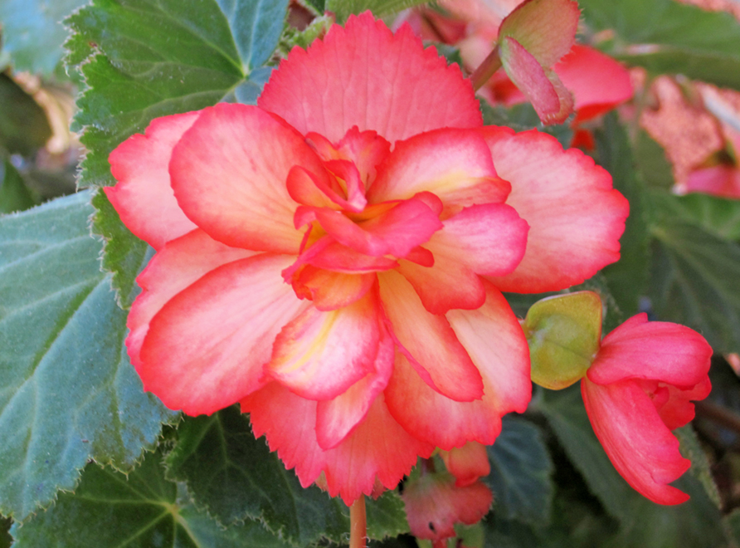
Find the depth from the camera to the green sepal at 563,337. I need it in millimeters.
165 mm
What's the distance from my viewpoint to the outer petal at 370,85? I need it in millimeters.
150 mm
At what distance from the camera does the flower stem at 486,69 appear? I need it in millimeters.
181 mm
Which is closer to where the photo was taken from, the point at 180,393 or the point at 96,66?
The point at 180,393
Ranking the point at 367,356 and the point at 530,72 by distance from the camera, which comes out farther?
The point at 530,72
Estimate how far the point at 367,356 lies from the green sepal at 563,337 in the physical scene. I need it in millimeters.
44 mm
